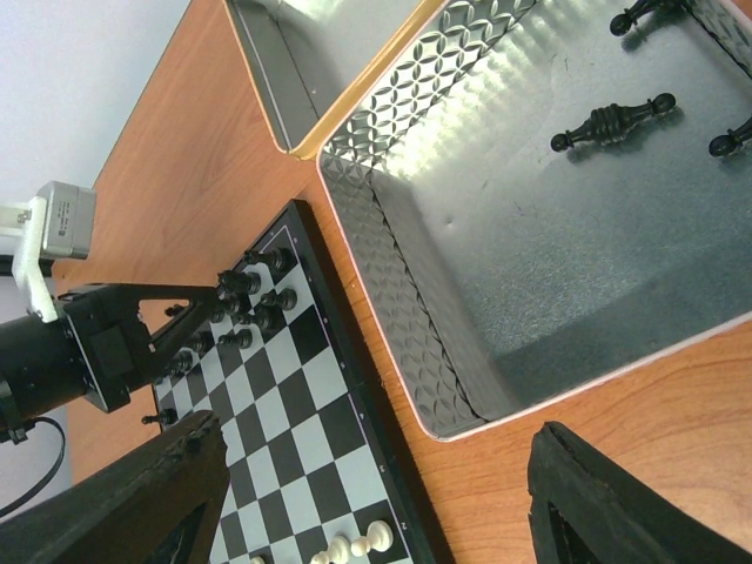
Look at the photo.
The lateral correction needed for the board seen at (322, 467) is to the left.
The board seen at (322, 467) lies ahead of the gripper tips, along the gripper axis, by 13.5 cm.
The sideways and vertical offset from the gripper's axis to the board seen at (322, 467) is 3.7 cm to the left and 17.0 cm down.
